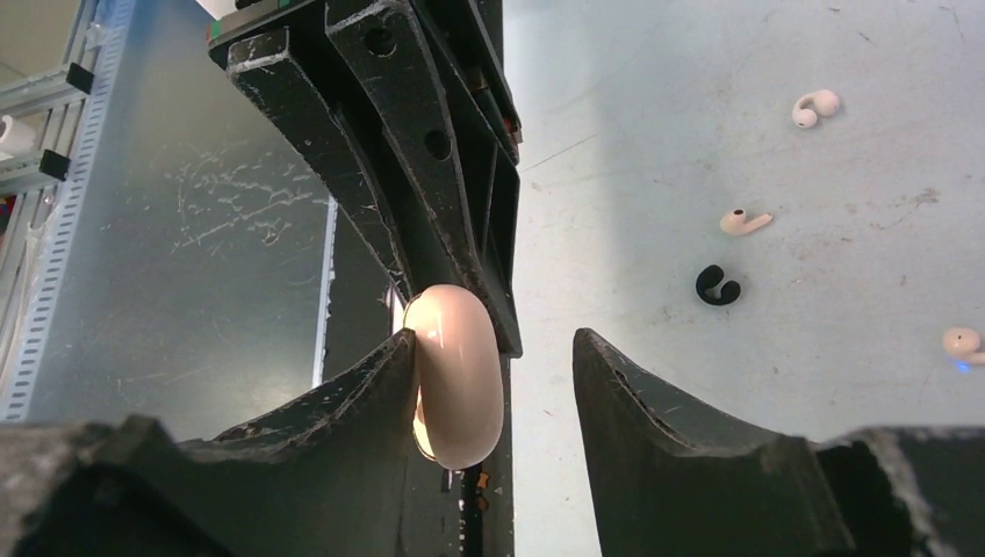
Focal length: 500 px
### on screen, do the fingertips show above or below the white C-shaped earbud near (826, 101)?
below

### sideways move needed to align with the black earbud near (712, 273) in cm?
right 13.8

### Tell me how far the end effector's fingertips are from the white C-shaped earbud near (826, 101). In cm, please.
30.9

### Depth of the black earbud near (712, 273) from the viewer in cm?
31.8

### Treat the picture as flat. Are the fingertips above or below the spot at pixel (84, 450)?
above

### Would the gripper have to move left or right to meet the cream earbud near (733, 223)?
right

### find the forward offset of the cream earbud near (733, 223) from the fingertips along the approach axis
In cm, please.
14.9

